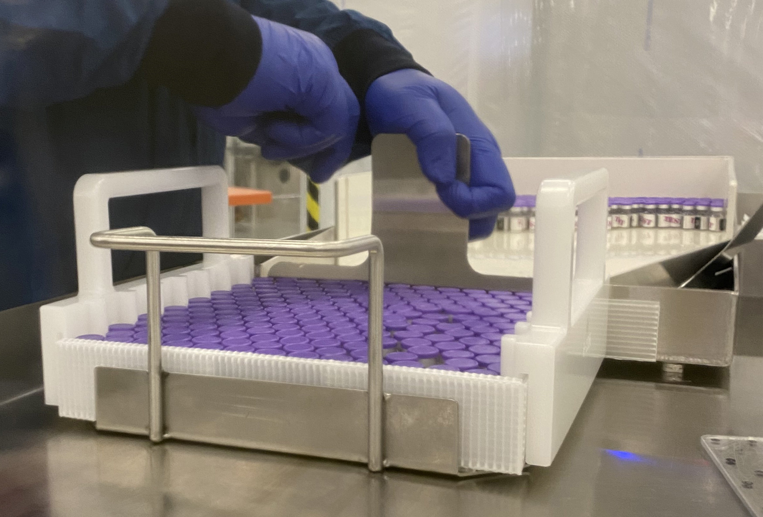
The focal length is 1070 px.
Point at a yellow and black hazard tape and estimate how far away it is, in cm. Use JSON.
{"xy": [314, 205], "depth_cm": 154.8}
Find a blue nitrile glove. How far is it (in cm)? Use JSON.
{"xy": [437, 143], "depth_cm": 75.5}
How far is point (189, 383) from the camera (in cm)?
58.5
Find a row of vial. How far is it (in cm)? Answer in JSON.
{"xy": [636, 213], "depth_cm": 107.5}
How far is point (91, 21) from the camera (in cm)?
62.2
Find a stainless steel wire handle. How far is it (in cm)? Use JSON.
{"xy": [255, 247], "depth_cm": 54.4}
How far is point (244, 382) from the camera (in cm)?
57.6
